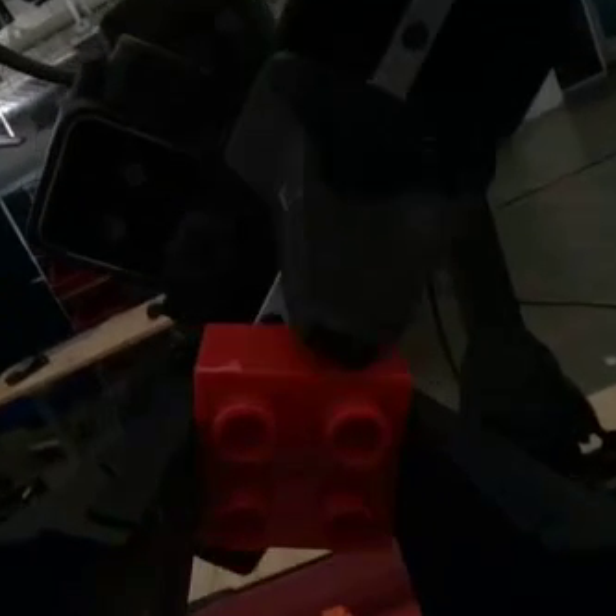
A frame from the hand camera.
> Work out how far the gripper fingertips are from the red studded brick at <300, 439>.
2.0 centimeters
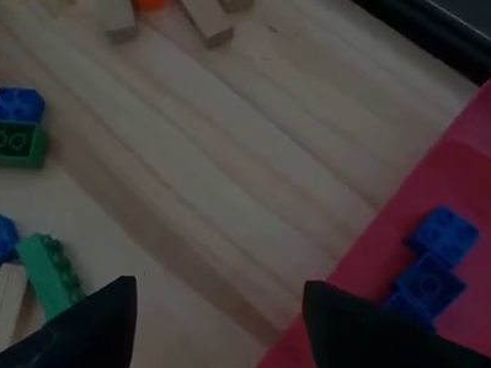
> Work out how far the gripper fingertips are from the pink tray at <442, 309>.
21.2 centimeters
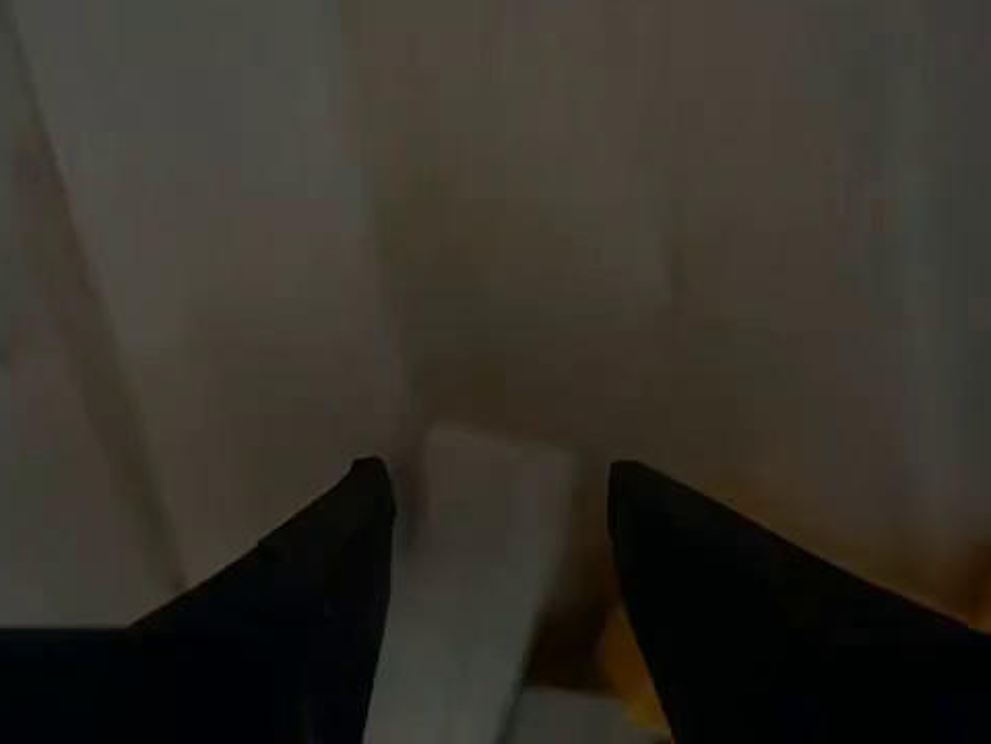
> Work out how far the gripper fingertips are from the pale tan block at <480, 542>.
1.6 centimeters
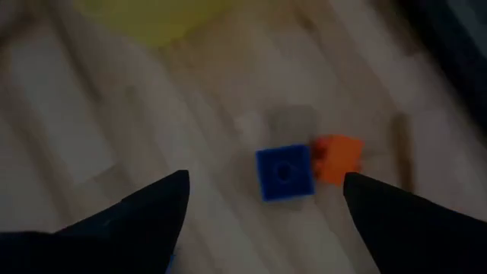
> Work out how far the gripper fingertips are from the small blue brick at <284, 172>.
4.8 centimeters
